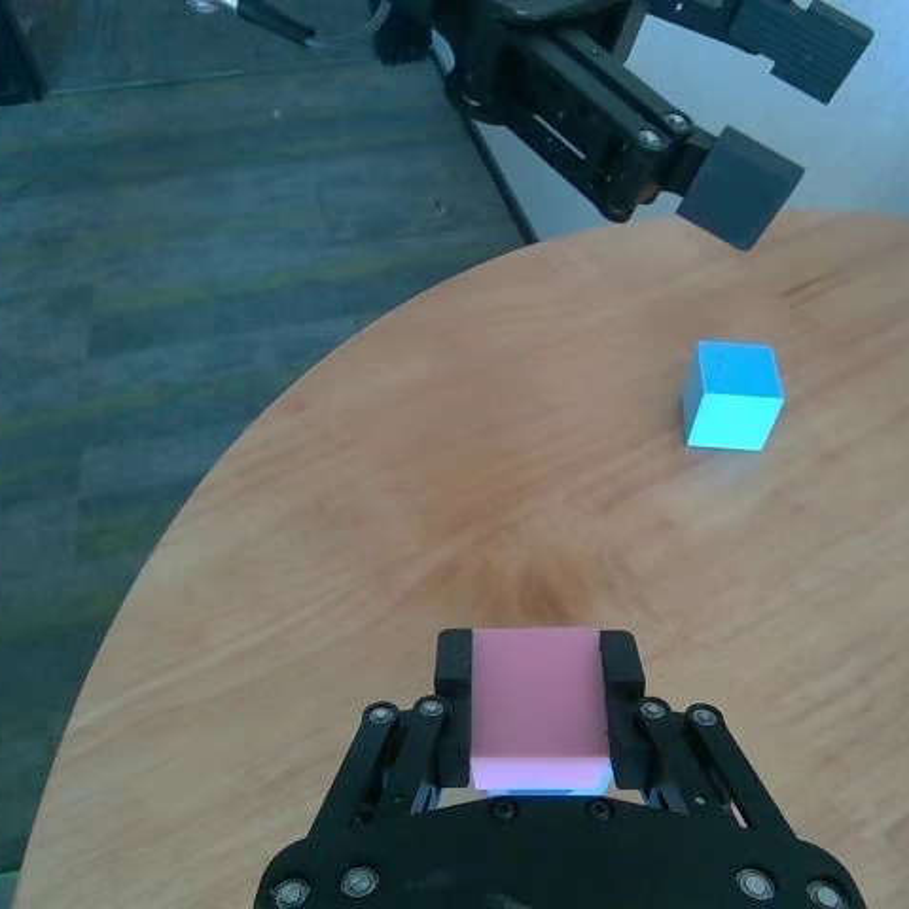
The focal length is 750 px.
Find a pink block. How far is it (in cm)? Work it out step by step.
Position in the image: (538, 728)
Edges: (472, 710), (603, 710)
Apparent size = 603 - 472 = 131 px
True size ≈ 2.8 cm
Depth = focal length × true size / apparent size = 750 × 2.8 / 131 = 16.0 cm
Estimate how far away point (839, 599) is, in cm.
26.1
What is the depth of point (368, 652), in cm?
24.7
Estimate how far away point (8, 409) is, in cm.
133.6
